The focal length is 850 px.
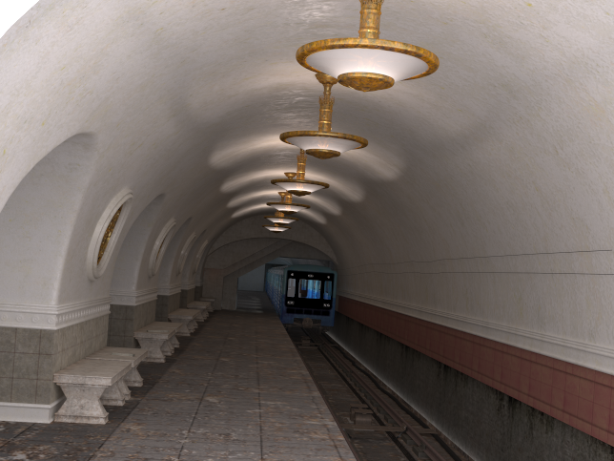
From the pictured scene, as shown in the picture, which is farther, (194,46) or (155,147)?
(155,147)

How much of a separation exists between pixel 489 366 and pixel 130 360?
17.1ft

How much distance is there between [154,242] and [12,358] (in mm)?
7179

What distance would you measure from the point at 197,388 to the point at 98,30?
7.25 meters

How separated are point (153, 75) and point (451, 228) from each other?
24.1 feet

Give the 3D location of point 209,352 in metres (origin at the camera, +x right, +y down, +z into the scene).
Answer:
(-1.99, 2.49, 17.21)

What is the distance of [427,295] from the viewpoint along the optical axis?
16980 mm

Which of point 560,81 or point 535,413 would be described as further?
point 535,413

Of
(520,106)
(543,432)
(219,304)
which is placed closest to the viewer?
(520,106)

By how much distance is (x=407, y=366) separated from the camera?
62.9 ft

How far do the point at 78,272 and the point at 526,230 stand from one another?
5333 mm

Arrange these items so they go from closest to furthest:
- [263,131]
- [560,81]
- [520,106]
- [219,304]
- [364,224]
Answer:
[560,81] → [520,106] → [263,131] → [364,224] → [219,304]

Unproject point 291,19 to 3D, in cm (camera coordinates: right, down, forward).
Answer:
(-14, -184, 747)

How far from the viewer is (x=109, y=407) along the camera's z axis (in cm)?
1002

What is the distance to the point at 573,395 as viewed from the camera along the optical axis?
910cm

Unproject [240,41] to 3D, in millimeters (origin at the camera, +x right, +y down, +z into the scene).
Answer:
(-603, -1720, 7798)

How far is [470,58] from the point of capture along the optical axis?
305 inches

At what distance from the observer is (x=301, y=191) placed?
14282 millimetres

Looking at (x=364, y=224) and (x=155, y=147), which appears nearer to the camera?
(x=155, y=147)

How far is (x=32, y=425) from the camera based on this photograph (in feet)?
28.4

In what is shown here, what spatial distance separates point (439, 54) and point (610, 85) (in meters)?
1.99

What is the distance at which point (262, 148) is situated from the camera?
49.5 feet

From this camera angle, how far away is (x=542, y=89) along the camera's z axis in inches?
290
